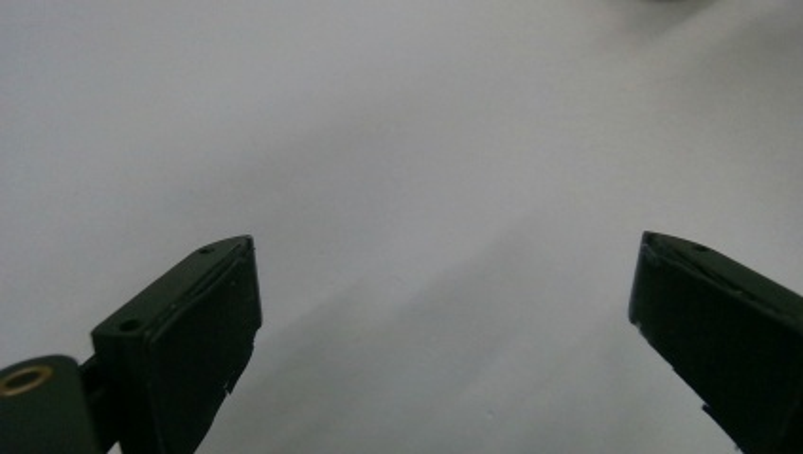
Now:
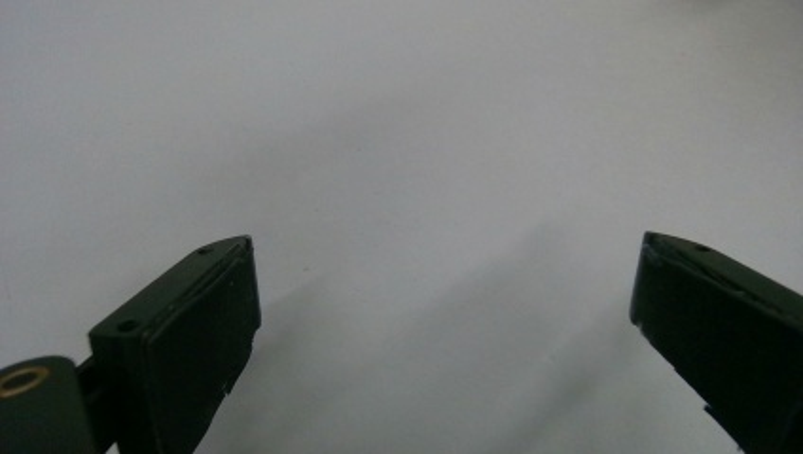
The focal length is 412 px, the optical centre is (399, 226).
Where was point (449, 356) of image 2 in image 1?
[389, 419]
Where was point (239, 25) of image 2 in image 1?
[187, 84]
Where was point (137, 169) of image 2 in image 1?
[83, 242]
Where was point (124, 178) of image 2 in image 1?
[69, 253]
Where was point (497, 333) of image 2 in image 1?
[436, 392]
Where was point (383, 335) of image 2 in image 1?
[325, 401]
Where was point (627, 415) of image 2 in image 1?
out of view
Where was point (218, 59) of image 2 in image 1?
[165, 121]
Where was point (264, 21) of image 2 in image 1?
[211, 79]
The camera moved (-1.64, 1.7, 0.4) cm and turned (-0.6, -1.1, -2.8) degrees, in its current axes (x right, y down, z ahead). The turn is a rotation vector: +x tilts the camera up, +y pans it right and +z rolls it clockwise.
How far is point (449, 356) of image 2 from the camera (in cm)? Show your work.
Same point in image 1: (389, 419)
Lens distortion: small
Without the rotation = (389, 419) rotated by (0.6, 1.1, 2.8) degrees = (388, 413)
Shift in x = 388 - 449 = -61 px
Pixels from centre = 388 - 399 = -11 px
Depth = (focal length * move right - pixels from centre * move ahead) / shift = (412 * (-1.64) - (-11) * 0.4) / (-61) = (-675.68 - (-4.4)) / (-61) = -671.28 / (-61) = 11.0 cm
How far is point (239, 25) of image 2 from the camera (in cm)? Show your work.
Same point in image 1: (187, 84)
Lens distortion: small
Without the rotation = (187, 84) rotated by (0.6, 1.1, 2.8) degrees = (203, 71)
Shift in y = 71 - 25 = 46 px
Pixels from centre = 71 - 226 = -155 px
Depth = (focal length * move down - pixels from centre * move ahead) / shift = (412 * 1.7 - (-155) * 0.4) / 46 = (700.4 - (-62)) / 46 = 762.4 / 46 = 16.6 cm
